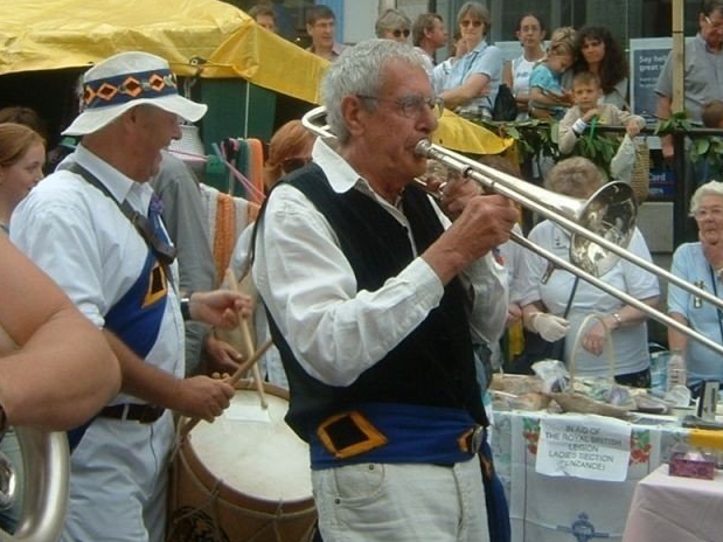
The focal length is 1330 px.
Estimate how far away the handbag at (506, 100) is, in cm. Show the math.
Edges: (505, 83), (505, 122)
True span ≈ 28.7 cm
Span in pixels = 122 - 83 = 39 px
Distance from the camera = focal length · true span / span in pixels = 1330 · 28.7 / 39 = 978.7 cm
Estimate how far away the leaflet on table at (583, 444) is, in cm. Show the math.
Edges: (536, 449), (631, 449)
True span ≈ 36.6 cm
Span in pixels = 631 - 536 = 95 px
Distance from the camera = focal length · true span / span in pixels = 1330 · 36.6 / 95 = 512.4 cm
